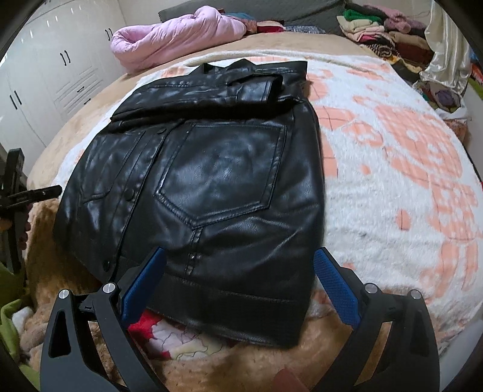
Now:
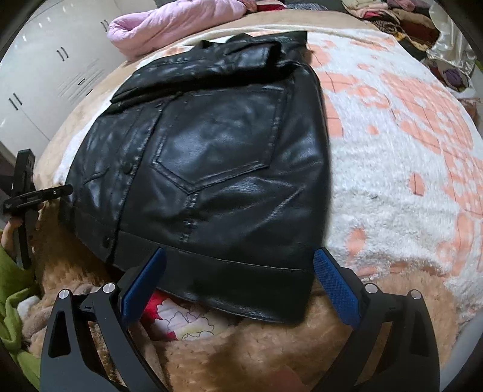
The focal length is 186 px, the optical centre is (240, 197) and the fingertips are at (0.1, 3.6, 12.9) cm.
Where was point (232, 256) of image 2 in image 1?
[234, 288]
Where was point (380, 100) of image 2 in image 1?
[374, 138]
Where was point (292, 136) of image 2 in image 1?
[290, 178]
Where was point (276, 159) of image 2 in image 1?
[275, 201]
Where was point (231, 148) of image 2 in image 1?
[233, 186]
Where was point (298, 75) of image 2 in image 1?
[297, 112]
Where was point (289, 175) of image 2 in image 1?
[287, 217]
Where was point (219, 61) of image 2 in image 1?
[222, 92]
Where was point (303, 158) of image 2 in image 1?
[300, 201]
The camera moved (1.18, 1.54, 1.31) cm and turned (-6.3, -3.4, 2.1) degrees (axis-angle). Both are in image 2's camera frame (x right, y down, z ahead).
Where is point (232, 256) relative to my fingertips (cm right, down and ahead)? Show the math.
In image 1: (234, 288)
Lens distortion: small
Corrected for the turn = (234, 288) rotated by (6.3, 3.4, -2.1) degrees = (248, 264)
Shift in x = 248 - 232 = 16 px
Pixels from centre = 248 - 240 = 8 px
Depth = (focal length * move right - pixels from centre * move ahead) / shift = (186 * 1.18 - 8 * 1.31) / 16 = (219.48 - 10.48) / 16 = 209 / 16 = 13.1 cm
Right of the camera ≈ -0.5 cm
Down from the camera ≈ 4.3 cm
Offset = (right, down, depth) - fingertips = (-0.5, 4.3, 13.1) - (0.1, 3.6, 12.9) = (-0.6, 0.7, 0.2) cm
Is that point where the fingertips would close? yes
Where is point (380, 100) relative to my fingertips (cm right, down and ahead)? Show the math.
In image 1: (374, 138)
Lens distortion: too large to triangulate
Depth ≈ 16.6 cm
Right of the camera ≈ 18.6 cm
Down from the camera ≈ -12.8 cm
Offset = (right, down, depth) - fingertips = (18.6, -12.8, 16.6) - (0.1, 3.6, 12.9) = (18.5, -16.4, 3.7) cm
Is that point where the fingertips would close? no
